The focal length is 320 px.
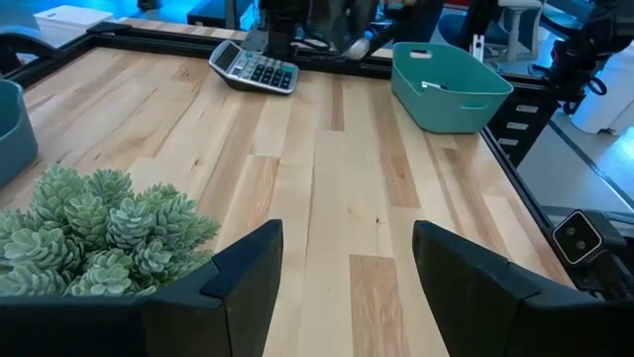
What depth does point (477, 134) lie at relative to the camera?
0.531 m

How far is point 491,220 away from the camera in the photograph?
1.244 feet

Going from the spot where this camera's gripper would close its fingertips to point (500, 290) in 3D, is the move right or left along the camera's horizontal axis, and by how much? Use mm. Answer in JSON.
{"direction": "right", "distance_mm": 25}

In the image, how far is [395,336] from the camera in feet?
0.858

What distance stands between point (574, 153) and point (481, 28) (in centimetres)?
215.9

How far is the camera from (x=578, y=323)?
1.79 inches

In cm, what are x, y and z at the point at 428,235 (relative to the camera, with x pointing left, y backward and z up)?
(-3.1, -9.2, -1.6)

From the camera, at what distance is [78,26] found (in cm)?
212.1

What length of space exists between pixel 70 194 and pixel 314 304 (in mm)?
195

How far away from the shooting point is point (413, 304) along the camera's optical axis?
28.6 centimetres

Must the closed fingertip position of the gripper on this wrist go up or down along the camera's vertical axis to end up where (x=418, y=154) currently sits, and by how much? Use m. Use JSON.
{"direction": "up", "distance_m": 0.059}

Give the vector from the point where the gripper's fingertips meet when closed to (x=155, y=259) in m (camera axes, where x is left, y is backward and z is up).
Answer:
(0.096, -0.055, -0.021)

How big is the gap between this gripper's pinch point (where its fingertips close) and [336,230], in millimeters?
236

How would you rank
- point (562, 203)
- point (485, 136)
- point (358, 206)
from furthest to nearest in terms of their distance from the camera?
point (562, 203)
point (485, 136)
point (358, 206)

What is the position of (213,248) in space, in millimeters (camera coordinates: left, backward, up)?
(103, -308, -64)

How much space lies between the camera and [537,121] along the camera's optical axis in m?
0.694

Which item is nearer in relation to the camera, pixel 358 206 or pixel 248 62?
pixel 358 206

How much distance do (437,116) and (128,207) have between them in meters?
0.449

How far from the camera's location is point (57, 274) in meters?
0.142

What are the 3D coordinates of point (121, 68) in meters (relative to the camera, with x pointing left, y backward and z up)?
(0.356, -0.568, 0.201)

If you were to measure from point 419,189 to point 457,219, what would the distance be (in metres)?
0.059

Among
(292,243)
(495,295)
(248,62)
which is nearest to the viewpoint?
(495,295)

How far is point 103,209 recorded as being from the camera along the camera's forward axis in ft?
0.532

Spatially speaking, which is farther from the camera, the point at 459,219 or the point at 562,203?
the point at 562,203

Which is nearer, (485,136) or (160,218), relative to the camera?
(160,218)

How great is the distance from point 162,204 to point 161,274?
0.039 m

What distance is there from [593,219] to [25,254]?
44.0 cm
